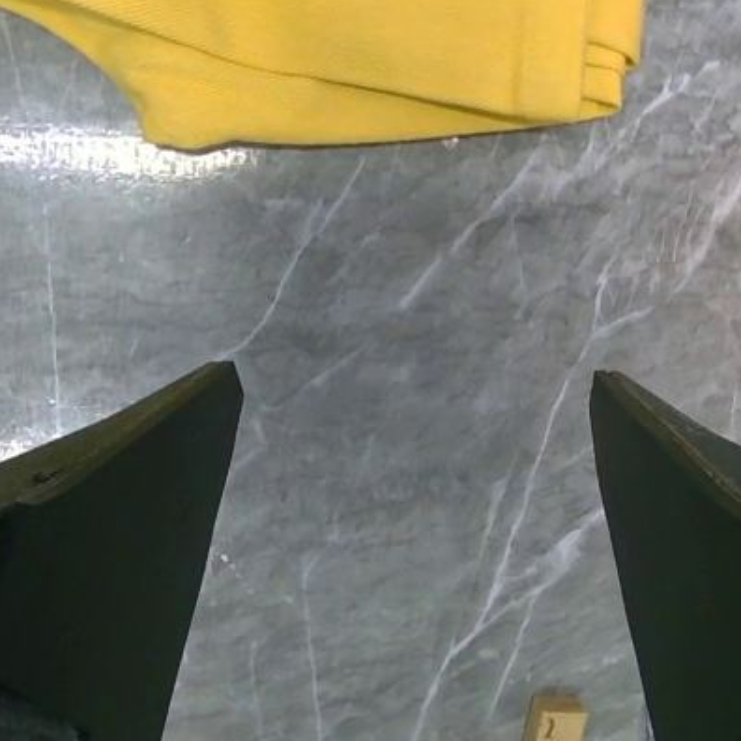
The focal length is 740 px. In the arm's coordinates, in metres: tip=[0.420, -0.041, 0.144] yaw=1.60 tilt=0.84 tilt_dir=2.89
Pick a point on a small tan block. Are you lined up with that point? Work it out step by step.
Small tan block: pixel (554, 713)
Where the gripper would land if lowered vertically: (324, 315)
Offset right in the image ≈ 0.097 m
Offset up in the image ≈ -0.173 m
Image right, in the arm's axes = (cos(yaw), sin(yaw)) = (cos(1.60), sin(1.60)) = (-0.029, 1.000)
Image up, in the arm's axes = (-sin(yaw), cos(yaw)) = (-1.000, -0.029)
Move = offset right · image right + offset up · image up = 0.097 · (-0.029, 1.000) + (-0.173) · (-1.000, -0.029) = (0.170, 0.102) m
New position = tip + move = (0.420, -0.041) + (0.170, 0.102) = (0.590, 0.061) m
Distance to move = √(0.170² + 0.102²) = 0.198 m
Lined up (within 0.02 m)? 0.198 ≥ 0.02, so no
